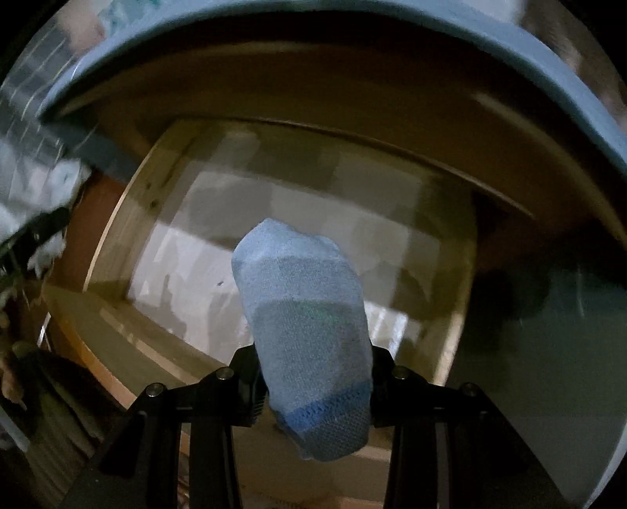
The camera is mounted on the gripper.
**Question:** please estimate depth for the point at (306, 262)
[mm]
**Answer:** The depth is 94 mm.

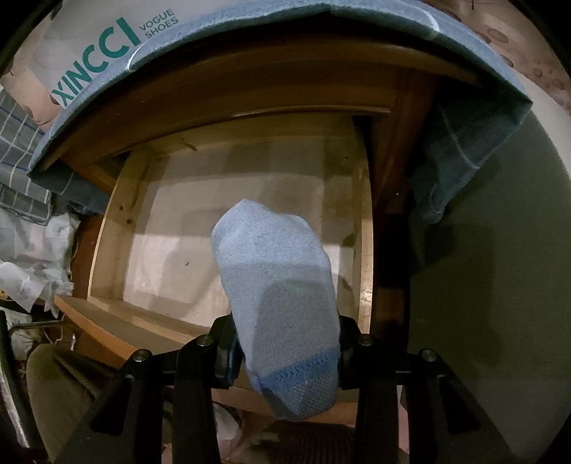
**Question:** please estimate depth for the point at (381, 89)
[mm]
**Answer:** The depth is 108 mm.

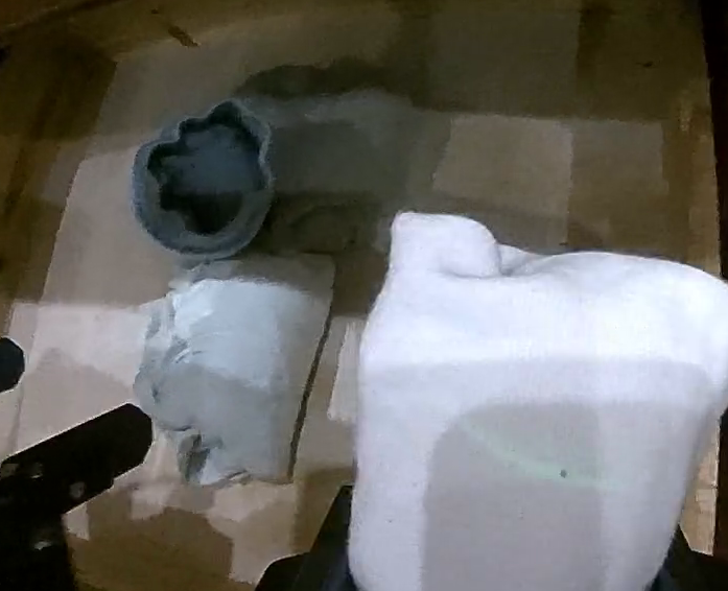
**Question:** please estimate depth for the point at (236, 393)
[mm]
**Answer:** The depth is 227 mm.

